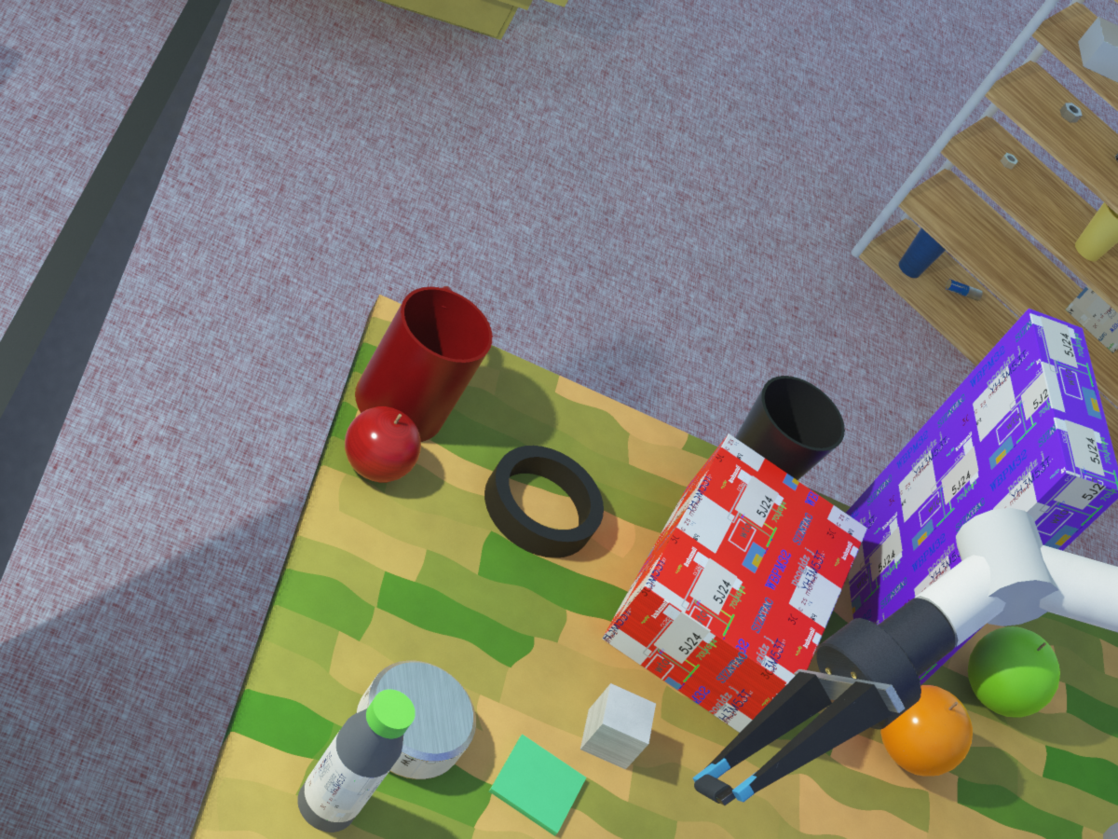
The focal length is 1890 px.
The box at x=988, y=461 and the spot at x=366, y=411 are 0.51m apart.
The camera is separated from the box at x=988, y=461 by 1.56m.
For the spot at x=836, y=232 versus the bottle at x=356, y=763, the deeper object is the spot at x=836, y=232.
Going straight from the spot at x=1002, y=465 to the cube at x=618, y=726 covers 0.38m.
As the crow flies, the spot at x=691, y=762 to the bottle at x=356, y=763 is 0.35m.
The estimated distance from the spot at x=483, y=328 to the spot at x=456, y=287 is 1.46m.
